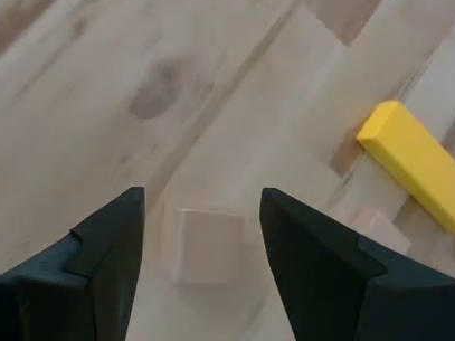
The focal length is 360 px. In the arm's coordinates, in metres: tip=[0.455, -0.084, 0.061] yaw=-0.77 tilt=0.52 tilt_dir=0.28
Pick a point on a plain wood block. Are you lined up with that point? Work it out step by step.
Plain wood block: at (201, 242)
Where the gripper would land: (157, 196)
Error right in the image: about 0.023 m
Error up in the image: about -0.024 m
Image right, in the arm's axes = (cos(yaw), sin(yaw)) = (cos(-0.77), sin(-0.77)) = (0.718, -0.696)
Image up, in the arm's axes = (-sin(yaw), cos(yaw)) = (0.696, 0.718)
Move = error right * image right + error up * image up = 0.023 * (0.718, -0.696) + (-0.024) * (0.696, 0.718) = (0.000, -0.033) m
Goal = tip + move = (0.455, -0.084) + (0.000, -0.033) = (0.455, -0.117) m
Length of the move = sqrt(0.000^2 + (-0.033)^2) = 0.033 m
Lined up (within 0.02 m)? 0.033 >= 0.02, so no
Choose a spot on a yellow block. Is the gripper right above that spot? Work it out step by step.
Yellow block: at (395, 139)
Where the gripper would land: (157, 196)
Error right in the image: about 0.132 m
Error up in the image: about 0.030 m
Image right, in the arm's axes = (cos(yaw), sin(yaw)) = (cos(-0.77), sin(-0.77)) = (0.718, -0.696)
Image up, in the arm's axes = (-sin(yaw), cos(yaw)) = (0.696, 0.718)
Move = error right * image right + error up * image up = 0.132 * (0.718, -0.696) + 0.030 * (0.696, 0.718) = (0.116, -0.070) m
Goal = tip + move = (0.455, -0.084) + (0.116, -0.070) = (0.571, -0.154) m
Length of the move = sqrt(0.116^2 + (-0.070)^2) = 0.135 m
Lined up (within 0.02 m)? 0.135 >= 0.02, so no
